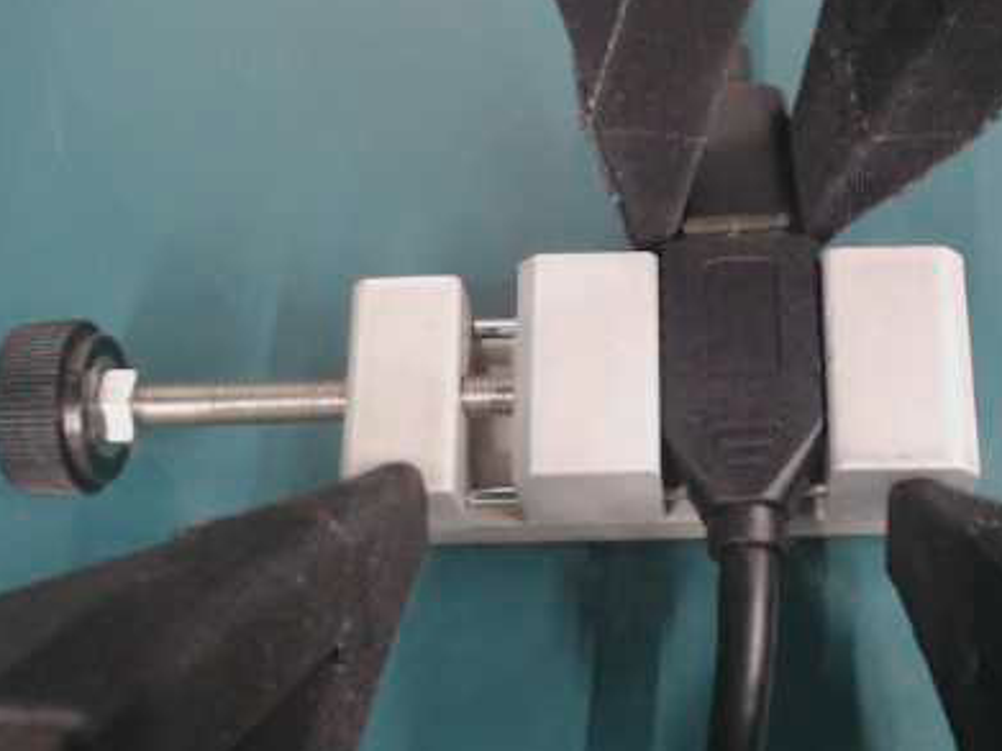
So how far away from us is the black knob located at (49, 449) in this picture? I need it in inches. 6.7 inches
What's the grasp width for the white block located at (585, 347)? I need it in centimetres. 1.4 centimetres
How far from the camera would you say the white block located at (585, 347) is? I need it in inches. 6.5 inches
